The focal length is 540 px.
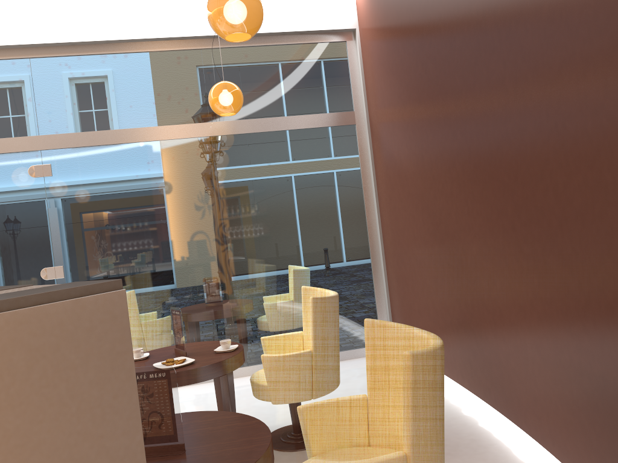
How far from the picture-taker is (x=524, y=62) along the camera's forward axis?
2.67 meters

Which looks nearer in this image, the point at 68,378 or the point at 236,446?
the point at 68,378

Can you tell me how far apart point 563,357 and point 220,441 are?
169 cm

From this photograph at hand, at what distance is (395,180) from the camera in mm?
5141

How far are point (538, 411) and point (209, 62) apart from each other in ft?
14.3

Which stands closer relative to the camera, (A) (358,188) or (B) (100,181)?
(B) (100,181)

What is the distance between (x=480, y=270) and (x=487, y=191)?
1.87 ft

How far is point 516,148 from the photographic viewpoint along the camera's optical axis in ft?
9.44

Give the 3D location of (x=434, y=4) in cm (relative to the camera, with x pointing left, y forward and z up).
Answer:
(-90, 384, 163)

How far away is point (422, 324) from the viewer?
4.86 meters

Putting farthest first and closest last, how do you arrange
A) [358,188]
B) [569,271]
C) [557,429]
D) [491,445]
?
[358,188] > [491,445] > [557,429] > [569,271]

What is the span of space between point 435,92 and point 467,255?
1.24 metres

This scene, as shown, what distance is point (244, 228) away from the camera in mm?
5537

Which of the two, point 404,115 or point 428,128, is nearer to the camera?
point 428,128

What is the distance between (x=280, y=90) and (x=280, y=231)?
1.48 m

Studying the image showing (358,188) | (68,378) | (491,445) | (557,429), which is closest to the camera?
(68,378)

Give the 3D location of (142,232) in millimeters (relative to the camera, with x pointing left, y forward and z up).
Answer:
(1664, 5356, -9)

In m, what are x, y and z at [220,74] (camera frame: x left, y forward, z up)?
(0.91, 5.51, 1.62)

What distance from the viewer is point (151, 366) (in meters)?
2.02

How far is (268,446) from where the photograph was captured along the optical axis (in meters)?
1.98

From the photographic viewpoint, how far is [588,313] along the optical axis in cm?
232

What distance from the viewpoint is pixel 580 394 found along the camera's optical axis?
2.49m

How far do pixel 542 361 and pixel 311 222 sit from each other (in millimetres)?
3161
